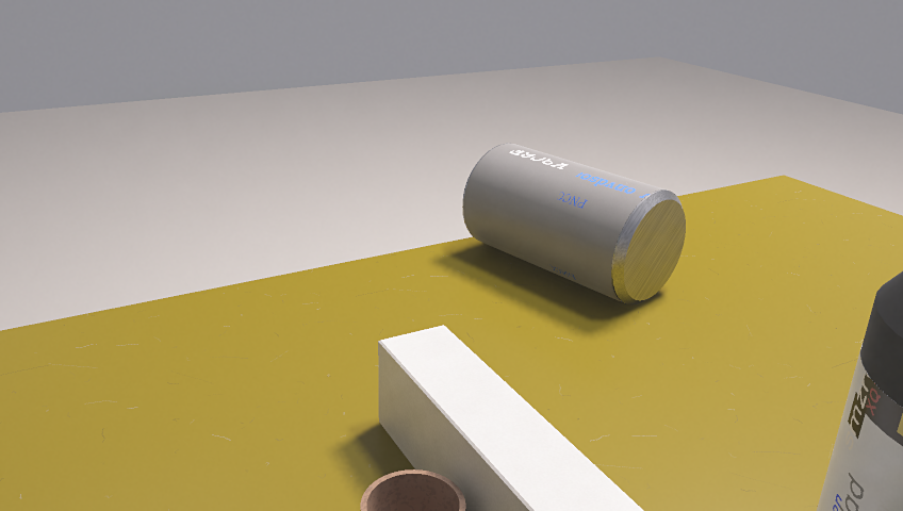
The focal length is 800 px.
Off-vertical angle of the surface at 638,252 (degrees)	0
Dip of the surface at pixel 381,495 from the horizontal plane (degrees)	89
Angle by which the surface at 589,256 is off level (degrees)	89
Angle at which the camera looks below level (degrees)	24
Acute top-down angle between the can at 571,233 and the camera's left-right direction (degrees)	47
